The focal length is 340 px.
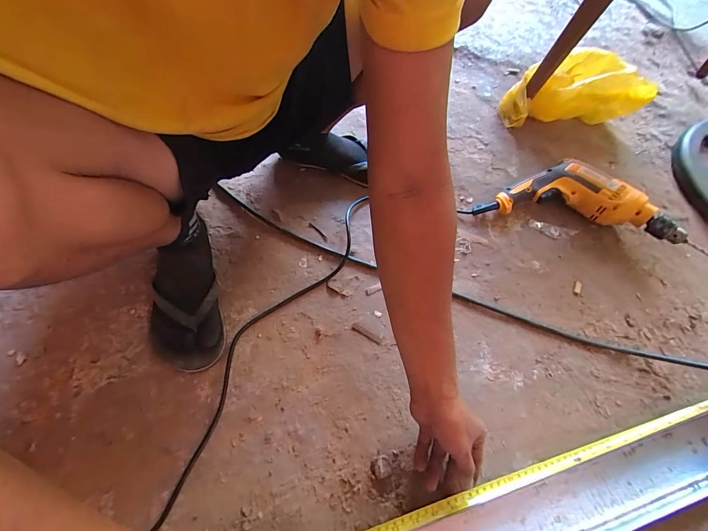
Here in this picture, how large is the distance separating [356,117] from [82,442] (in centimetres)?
72.0

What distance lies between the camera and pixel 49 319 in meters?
0.517

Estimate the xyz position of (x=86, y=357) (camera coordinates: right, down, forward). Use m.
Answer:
(-0.380, 0.131, 0.485)

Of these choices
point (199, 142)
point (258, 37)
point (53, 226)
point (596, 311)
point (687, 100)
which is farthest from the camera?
point (687, 100)

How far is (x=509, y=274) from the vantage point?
1.971 ft

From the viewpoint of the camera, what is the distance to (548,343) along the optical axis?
541 mm

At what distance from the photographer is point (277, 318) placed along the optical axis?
0.533m

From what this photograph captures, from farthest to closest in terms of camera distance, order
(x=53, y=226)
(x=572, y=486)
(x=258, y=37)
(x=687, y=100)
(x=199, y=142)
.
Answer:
1. (x=687, y=100)
2. (x=572, y=486)
3. (x=199, y=142)
4. (x=258, y=37)
5. (x=53, y=226)

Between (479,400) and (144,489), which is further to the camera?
(479,400)

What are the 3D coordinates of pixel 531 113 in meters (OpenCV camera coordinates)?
(0.393, -0.337, 0.753)

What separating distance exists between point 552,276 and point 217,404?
57.7 cm

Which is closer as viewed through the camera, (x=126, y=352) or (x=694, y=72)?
(x=126, y=352)

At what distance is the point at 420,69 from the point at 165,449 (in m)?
0.519

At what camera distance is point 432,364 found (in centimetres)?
37.1

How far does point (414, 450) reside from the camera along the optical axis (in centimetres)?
45.5

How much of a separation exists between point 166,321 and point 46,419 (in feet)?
0.615

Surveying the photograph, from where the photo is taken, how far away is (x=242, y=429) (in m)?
0.459

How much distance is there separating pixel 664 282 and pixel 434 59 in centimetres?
61.6

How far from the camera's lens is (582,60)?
754mm

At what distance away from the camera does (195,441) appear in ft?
1.461

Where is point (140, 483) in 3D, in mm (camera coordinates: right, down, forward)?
(-262, 267, 418)

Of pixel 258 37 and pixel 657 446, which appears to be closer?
pixel 258 37

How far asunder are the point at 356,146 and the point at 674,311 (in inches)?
24.46
